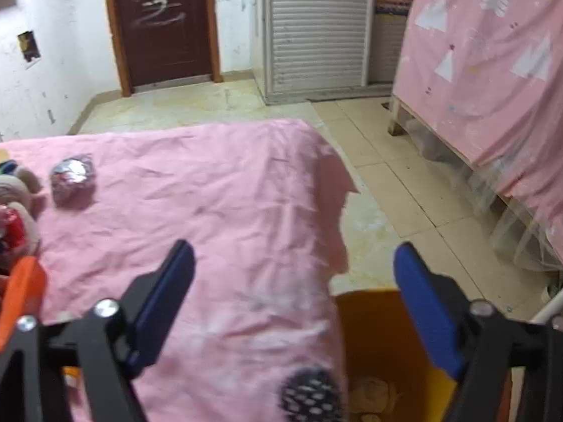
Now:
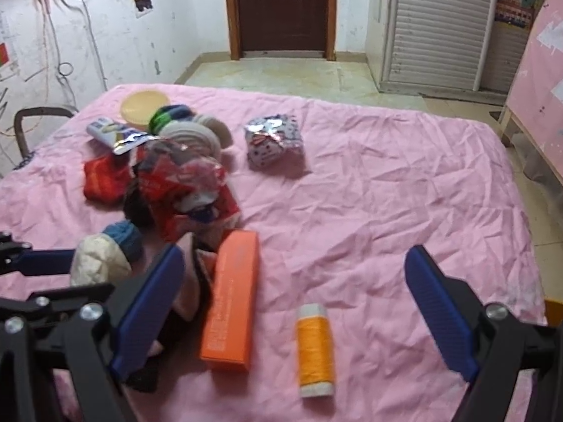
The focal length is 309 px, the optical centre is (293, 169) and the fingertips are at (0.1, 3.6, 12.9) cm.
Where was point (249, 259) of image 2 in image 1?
[25, 278]
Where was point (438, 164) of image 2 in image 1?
[209, 174]
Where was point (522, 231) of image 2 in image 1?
[292, 226]
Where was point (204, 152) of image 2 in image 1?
[12, 198]
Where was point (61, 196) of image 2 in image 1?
out of view
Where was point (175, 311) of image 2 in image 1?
out of view
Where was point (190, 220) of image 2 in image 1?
out of view
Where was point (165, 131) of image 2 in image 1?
out of view
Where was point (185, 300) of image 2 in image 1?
out of view
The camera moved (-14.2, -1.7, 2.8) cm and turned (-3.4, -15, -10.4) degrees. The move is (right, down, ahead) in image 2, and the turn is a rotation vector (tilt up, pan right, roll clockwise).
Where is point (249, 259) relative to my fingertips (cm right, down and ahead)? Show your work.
Match in image 1: (25, 278)
Lens distortion: too large to triangulate
Depth by eye: about 18.4 cm
Right of the camera: about -2.7 cm
Down from the camera: about 5.5 cm
Offset = (right, down, depth) - fingertips = (-2.7, 5.5, 18.4) - (0.1, 3.6, 12.9) = (-2.8, 1.9, 5.5) cm
Would the fingertips close on that exact spot? no
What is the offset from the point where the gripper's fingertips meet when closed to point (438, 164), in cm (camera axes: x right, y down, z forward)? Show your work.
Match in image 1: (209, 174)
Lens distortion: too large to triangulate
Depth by eye: about 27.5 cm
Right of the camera: about 14.0 cm
Down from the camera: about -0.5 cm
Offset = (right, down, depth) - fingertips = (14.0, -0.5, 27.5) - (0.1, 3.6, 12.9) = (13.9, -4.1, 14.6) cm
Would the fingertips close on that exact spot? no
